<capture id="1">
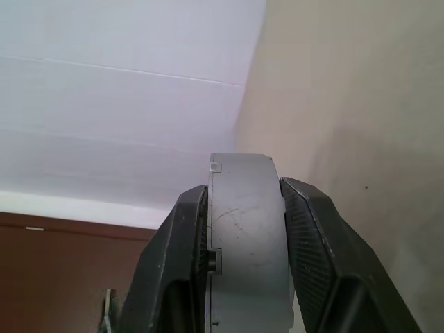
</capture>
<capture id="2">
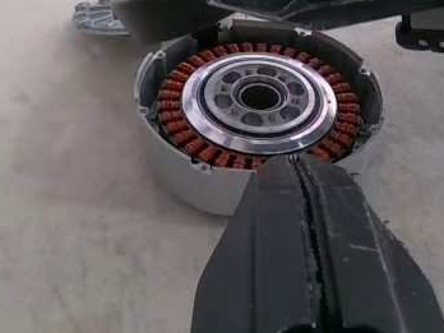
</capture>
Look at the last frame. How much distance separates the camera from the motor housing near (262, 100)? Around 17.6 centimeters.
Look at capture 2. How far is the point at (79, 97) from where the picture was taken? I'd estimate 20.3 centimeters.
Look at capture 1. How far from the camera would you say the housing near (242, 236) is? Close to 7.9 centimeters.
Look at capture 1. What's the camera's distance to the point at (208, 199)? Estimated at 8.7 centimeters.
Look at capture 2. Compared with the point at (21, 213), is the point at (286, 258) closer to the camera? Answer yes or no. yes
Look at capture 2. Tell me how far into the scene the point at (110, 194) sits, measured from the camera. Maybe 17.2 centimeters.
